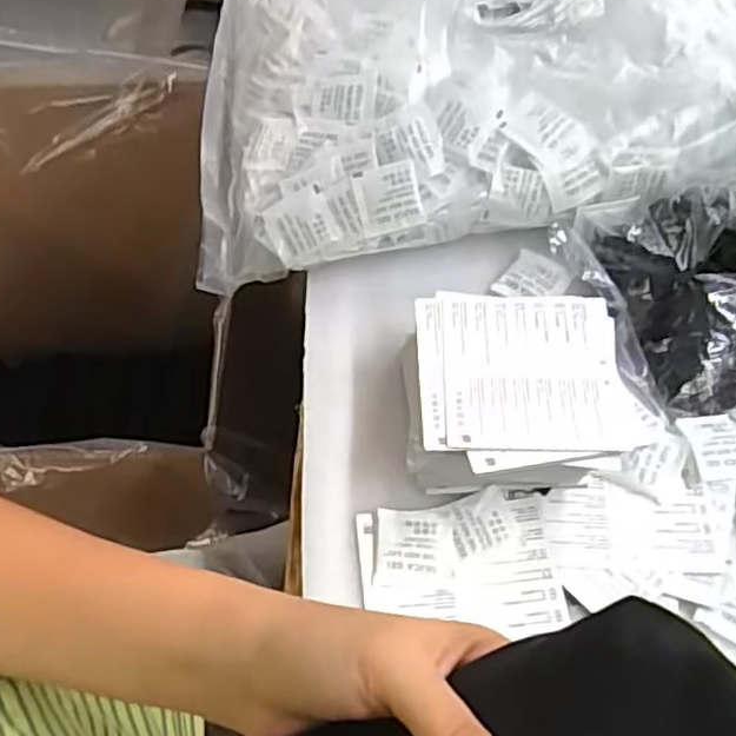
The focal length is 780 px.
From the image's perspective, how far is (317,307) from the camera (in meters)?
0.51

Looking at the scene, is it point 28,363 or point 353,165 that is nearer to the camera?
point 353,165

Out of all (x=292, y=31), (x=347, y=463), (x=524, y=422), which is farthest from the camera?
(x=292, y=31)

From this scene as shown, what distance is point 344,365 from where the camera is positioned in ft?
1.57

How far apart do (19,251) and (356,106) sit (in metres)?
0.81

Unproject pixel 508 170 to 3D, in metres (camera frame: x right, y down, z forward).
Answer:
(0.086, -0.122, 0.492)

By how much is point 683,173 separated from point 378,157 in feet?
0.63

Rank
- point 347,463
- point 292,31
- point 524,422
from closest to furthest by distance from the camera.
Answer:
1. point 524,422
2. point 347,463
3. point 292,31

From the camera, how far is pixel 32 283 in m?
1.18

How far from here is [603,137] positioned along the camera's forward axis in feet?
1.65

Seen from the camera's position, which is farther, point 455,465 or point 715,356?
point 715,356

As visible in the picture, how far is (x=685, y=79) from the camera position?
0.52 m

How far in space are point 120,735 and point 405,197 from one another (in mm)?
342

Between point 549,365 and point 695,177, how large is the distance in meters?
0.18

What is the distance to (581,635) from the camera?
0.719 ft

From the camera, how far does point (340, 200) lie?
1.631 feet

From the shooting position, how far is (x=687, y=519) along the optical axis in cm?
41.5

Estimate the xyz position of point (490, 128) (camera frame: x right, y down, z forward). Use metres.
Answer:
(0.076, -0.149, 0.496)

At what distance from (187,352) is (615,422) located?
0.94m

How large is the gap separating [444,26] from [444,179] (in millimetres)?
139

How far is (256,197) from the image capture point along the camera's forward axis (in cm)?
51.3

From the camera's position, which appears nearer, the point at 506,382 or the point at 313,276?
the point at 506,382

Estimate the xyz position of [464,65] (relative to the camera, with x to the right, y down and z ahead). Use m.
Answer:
(0.062, -0.198, 0.522)
